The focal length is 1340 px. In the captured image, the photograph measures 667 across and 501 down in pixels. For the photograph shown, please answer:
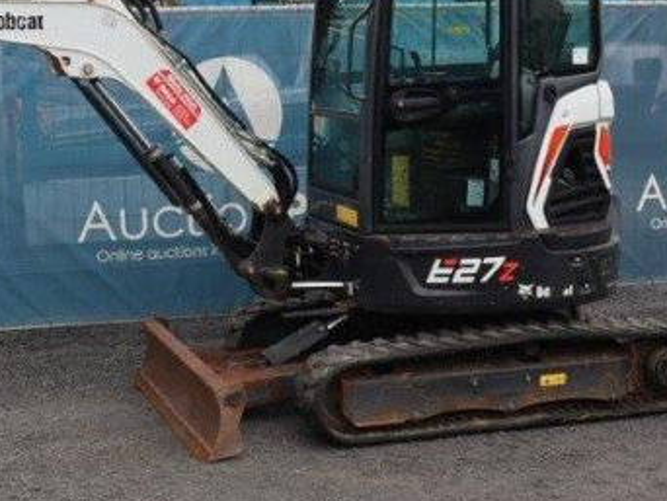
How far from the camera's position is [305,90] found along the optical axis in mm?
8958

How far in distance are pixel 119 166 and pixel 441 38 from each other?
2.91 metres

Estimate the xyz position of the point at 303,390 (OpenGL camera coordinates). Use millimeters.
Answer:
(-144, -650, -6316)

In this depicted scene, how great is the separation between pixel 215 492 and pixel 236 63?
12.5 ft

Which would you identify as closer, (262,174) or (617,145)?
(262,174)

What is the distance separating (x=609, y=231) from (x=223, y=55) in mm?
3060

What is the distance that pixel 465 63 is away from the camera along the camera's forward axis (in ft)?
21.2

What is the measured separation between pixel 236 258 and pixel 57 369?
5.17 ft

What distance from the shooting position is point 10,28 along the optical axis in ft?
20.8

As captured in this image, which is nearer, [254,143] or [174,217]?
[254,143]

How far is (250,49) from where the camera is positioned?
29.0ft

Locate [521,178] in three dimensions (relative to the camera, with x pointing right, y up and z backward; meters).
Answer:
(0.90, 0.35, -6.54)

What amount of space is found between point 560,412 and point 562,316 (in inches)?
20.1

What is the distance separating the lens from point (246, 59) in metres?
8.84

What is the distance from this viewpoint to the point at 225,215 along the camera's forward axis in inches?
351

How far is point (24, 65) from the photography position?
8.44 metres

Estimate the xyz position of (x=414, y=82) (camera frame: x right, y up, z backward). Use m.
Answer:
(0.39, 0.80, -6.45)

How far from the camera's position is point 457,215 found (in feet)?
21.8

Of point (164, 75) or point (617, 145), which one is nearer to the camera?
point (164, 75)

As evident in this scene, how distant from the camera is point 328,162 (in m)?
7.00

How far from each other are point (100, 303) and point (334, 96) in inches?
103
